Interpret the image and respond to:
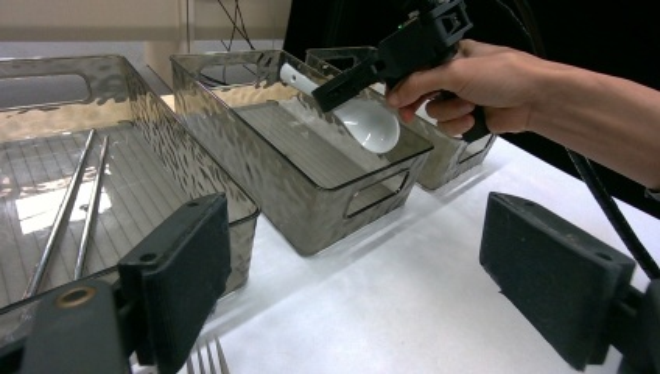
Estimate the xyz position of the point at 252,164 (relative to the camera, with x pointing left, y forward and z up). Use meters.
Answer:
(0.068, 0.299, 0.020)

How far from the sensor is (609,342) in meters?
0.07

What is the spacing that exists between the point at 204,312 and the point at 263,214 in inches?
9.28

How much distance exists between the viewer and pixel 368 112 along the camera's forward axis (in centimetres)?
30.2

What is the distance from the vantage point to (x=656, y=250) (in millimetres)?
415

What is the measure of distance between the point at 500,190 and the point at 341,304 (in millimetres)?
301

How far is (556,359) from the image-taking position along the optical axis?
26.3 cm

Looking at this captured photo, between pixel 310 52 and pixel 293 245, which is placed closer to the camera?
pixel 293 245

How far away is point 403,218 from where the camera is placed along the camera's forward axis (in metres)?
0.36

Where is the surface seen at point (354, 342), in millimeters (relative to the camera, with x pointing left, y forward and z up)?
(-17, 238, -109)

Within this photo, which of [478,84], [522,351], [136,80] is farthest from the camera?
[136,80]

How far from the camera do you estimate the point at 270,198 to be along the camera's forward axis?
0.964 ft

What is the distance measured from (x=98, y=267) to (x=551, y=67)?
0.35 meters

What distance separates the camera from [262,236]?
0.964 ft

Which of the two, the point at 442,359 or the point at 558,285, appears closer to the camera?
the point at 558,285

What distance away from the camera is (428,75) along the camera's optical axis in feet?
0.83

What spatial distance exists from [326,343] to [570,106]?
0.24 meters

